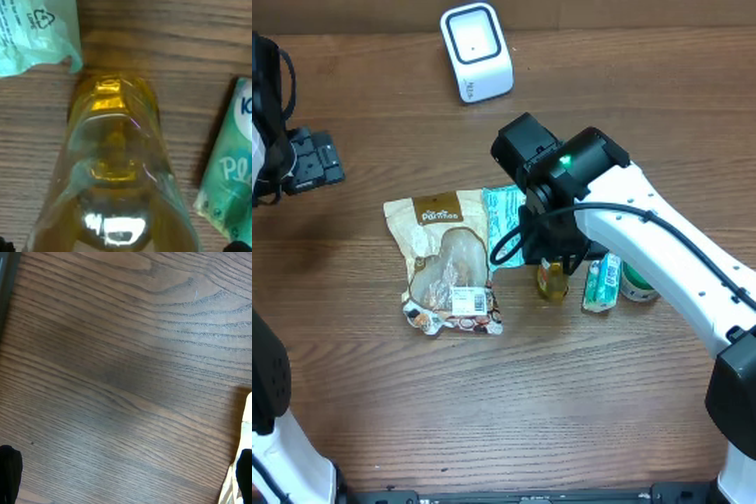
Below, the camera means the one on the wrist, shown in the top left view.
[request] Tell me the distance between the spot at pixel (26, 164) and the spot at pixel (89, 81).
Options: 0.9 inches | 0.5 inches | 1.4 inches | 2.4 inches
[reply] 2.4 inches
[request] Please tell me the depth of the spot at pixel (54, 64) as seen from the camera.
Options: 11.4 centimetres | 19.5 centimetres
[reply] 19.5 centimetres
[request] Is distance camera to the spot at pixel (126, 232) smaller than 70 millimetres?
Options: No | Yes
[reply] No
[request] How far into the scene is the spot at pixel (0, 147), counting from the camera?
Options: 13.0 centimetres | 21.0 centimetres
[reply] 21.0 centimetres
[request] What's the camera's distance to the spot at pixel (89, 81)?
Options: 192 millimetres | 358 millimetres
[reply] 192 millimetres
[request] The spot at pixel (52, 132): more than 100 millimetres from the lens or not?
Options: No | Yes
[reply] Yes
